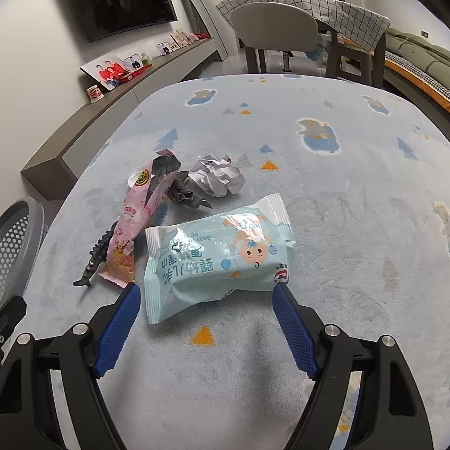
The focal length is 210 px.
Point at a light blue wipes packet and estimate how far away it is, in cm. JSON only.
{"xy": [219, 256], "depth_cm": 12.5}
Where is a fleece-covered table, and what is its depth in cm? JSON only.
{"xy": [344, 208], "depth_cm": 16.3}
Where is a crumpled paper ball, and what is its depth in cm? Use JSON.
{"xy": [219, 175], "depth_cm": 17.9}
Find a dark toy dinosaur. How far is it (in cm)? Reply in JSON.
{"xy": [98, 256], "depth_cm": 16.6}
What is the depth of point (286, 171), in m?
0.199
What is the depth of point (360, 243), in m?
0.142
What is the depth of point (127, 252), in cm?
15.6
